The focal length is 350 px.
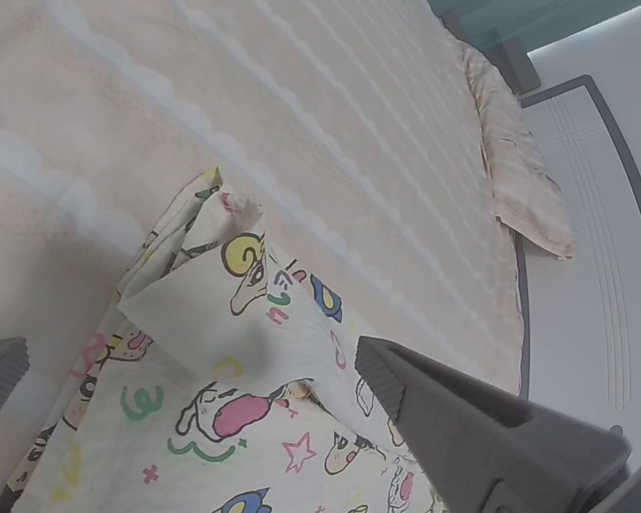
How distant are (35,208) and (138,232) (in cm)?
4.7

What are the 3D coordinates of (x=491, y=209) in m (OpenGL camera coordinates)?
(0.412, 0.096, -0.841)

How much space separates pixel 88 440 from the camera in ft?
0.346

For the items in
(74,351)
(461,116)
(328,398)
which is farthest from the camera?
(461,116)

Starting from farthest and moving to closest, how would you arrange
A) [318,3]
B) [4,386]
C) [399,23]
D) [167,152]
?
1. [399,23]
2. [318,3]
3. [167,152]
4. [4,386]

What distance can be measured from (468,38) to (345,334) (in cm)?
178.6

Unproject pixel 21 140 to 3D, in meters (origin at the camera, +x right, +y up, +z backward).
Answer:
(-0.113, 0.042, -0.096)

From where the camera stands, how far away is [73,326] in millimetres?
113

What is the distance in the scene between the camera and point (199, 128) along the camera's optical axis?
0.173 metres

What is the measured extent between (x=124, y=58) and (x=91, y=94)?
3.2cm

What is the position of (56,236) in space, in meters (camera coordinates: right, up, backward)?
(-0.099, 0.004, -0.108)

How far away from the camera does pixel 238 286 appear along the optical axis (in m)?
0.130

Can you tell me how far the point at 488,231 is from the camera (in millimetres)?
762

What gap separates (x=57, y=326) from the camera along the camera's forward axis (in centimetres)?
10.7

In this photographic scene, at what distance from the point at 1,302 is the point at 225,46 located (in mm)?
200

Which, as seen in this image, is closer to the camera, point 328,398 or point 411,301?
point 328,398

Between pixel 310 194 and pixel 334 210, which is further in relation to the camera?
pixel 334 210

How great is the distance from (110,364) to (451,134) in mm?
700

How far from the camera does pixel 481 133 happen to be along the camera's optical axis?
3.068ft

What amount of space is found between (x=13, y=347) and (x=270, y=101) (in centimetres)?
21.3

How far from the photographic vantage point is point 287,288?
0.177m

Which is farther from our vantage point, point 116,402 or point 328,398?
point 328,398

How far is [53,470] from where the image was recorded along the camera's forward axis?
3.57 inches
